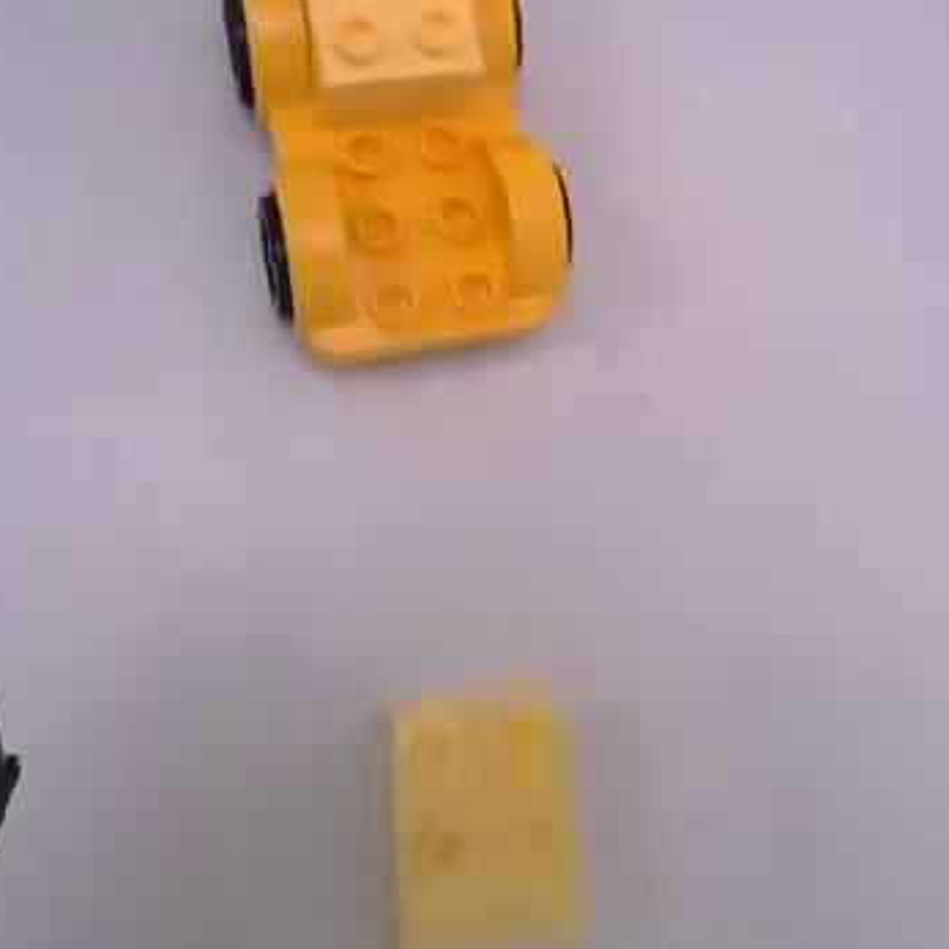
(1) In gripper coordinates, how is the loose block at pixel <485, 830> offset from the fingertips in centimetres? A rough figure will do. Return JSON. Positive means right and up and forward.
Solution: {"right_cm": -1, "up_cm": -9, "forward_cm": 6}
